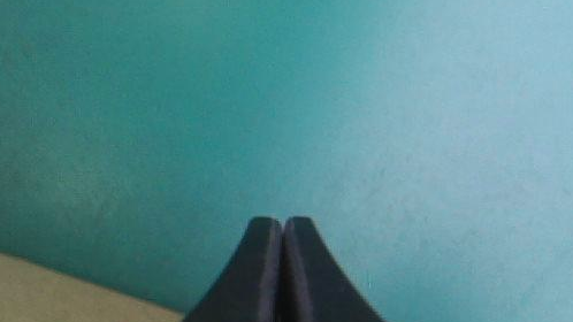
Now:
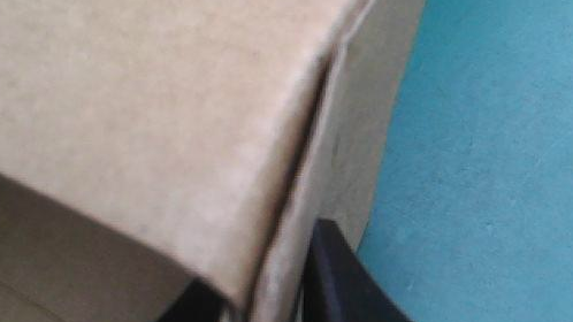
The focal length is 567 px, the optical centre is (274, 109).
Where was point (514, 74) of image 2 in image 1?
[291, 180]
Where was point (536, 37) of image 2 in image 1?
[307, 138]
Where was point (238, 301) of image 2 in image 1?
on the gripper
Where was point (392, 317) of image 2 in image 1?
on the gripper
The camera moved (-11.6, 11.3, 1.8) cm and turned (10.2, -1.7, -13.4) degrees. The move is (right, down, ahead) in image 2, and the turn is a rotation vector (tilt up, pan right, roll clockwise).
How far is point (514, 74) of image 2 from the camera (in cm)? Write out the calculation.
Same point in image 1: (291, 180)
Lens distortion: small
Without the rotation = (291, 180) rotated by (-10.2, 1.7, 13.4) degrees = (279, 289)
Parallax in x = 279 − 514 = -235 px
Pixels from centre = 279 − 274 = 5 px
Depth = (focal length × move right − pixels from centre × move ahead) / parallax = (567 × (-11.6) − 5 × 1.8) / (-235) = (-6577.2 − 9) / (-235) = -6586.2 / (-235) = 28.0 cm
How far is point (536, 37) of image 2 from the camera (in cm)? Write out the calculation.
Same point in image 1: (307, 138)
Lens distortion: small
Without the rotation = (307, 138) rotated by (-10.2, 1.7, 13.4) degrees = (305, 250)
Parallax in x = 305 − 536 = -231 px
Pixels from centre = 305 − 274 = 31 px
Depth = (focal length × move right − pixels from centre × move ahead) / parallax = (567 × (-11.6) − 31 × 1.8) / (-231) = (-6577.2 − 55.8) / (-231) = -6633 / (-231) = 28.7 cm
